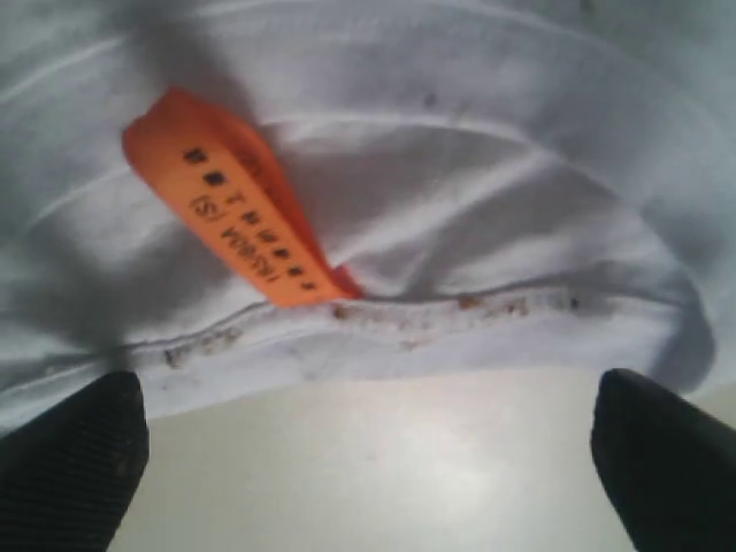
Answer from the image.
Swinging the camera right or left: which one points it more away from the orange tag at (200, 158)?
Answer: right
If you counted objects on each side of the photo's vertical midline, which side's count, left or right, would include the orange tag at (200, 158)?
Answer: left
